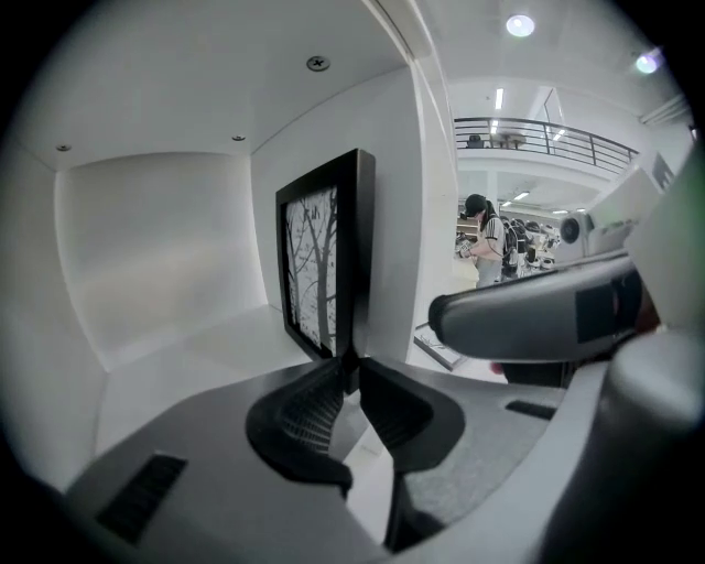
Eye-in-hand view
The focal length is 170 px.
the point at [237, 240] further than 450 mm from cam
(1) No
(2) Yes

(1) No

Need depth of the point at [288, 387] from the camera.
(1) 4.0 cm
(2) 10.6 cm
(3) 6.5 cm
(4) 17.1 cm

(3) 6.5 cm

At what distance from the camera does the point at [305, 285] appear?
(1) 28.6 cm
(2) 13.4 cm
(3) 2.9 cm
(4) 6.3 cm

(2) 13.4 cm

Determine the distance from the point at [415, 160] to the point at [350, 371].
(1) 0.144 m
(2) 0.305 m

(1) 0.144 m

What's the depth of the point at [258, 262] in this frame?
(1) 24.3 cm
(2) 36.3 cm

(1) 24.3 cm

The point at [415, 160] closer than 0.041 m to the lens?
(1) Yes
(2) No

(2) No

